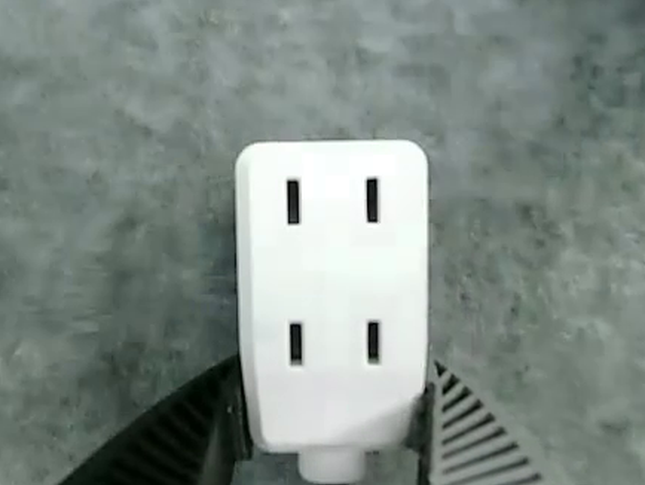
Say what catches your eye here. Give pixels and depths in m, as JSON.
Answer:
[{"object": "grey carpet", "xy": [5, 137], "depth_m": 0.136}, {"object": "white outlet socket", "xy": [332, 271], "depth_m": 0.110}]

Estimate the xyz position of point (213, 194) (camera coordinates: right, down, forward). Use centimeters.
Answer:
(-2.2, -1.0, 13.4)

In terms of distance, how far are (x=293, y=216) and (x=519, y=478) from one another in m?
0.051

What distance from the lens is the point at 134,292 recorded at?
142 mm

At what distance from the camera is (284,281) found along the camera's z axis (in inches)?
4.36

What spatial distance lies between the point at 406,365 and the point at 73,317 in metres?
0.077

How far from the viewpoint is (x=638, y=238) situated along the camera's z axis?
0.123 meters

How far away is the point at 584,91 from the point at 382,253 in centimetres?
4.5

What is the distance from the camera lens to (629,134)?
0.118m

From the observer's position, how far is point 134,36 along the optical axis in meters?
0.127

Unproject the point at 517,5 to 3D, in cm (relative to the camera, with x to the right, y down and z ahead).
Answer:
(3.3, -3.9, 11.5)

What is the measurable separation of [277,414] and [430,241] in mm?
44

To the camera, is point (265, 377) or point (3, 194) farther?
point (3, 194)

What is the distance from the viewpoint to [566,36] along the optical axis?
0.116 meters

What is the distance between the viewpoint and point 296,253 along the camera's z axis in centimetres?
11.0

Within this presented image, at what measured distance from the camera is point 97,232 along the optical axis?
0.457 feet
